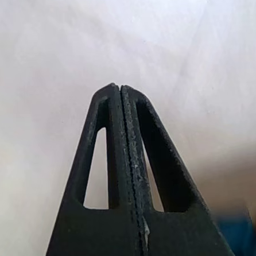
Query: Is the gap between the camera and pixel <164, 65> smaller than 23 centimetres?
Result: no
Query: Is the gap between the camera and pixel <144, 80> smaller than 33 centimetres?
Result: no
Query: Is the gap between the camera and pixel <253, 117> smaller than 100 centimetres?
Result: yes
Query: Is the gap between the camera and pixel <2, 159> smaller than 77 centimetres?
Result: yes
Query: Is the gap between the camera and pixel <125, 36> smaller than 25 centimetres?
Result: no
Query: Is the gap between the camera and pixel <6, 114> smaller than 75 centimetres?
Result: yes
